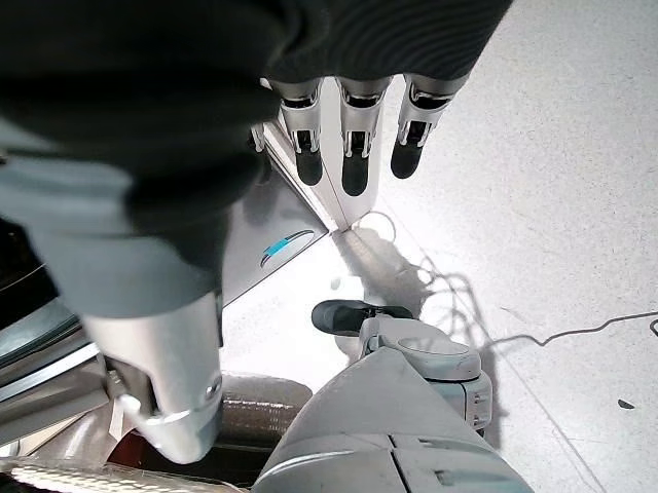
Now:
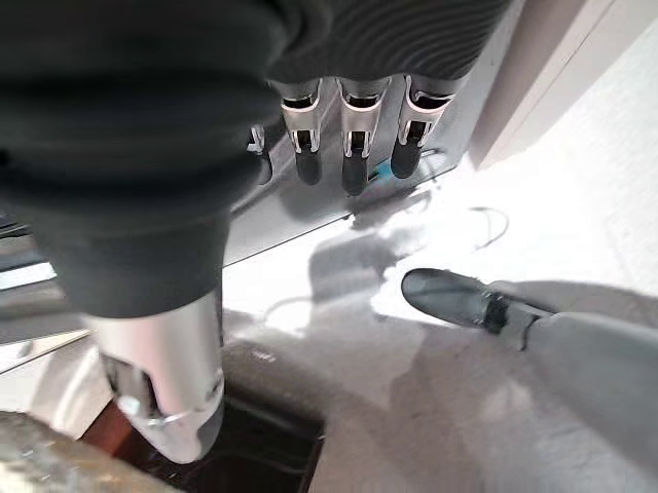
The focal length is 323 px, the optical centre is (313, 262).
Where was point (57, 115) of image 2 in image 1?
on the gripper
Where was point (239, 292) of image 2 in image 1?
hidden
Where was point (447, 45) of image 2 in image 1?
on the gripper
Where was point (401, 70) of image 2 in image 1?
on the gripper
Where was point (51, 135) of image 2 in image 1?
on the gripper
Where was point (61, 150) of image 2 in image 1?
on the gripper
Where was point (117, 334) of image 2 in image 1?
on the gripper
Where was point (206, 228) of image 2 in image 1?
on the gripper
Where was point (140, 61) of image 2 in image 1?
on the gripper
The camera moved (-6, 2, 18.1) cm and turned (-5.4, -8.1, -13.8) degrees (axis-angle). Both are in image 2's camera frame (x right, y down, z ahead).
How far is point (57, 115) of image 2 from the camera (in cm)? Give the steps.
In image 1: it moves with the camera, so can't triangulate
Depth: about 4.1 cm
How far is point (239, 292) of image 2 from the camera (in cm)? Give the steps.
In image 1: hidden, so can't triangulate
Depth: about 59.2 cm
